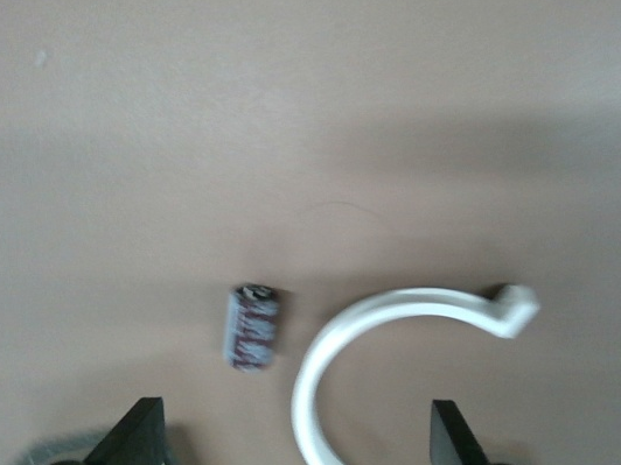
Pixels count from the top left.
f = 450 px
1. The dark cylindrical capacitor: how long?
around 0.052 meters
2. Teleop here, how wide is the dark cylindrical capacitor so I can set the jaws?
around 0.029 meters
